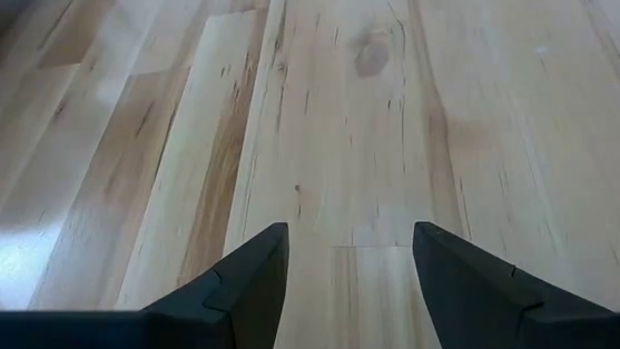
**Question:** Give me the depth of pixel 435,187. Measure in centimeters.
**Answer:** 14.8 cm

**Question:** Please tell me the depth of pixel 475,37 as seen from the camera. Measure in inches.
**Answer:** 7.4 in

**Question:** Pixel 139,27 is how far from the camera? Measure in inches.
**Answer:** 10.3 in

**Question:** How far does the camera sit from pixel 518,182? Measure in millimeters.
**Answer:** 142 mm

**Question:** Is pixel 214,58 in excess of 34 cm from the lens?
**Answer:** no

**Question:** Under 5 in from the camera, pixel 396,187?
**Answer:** no

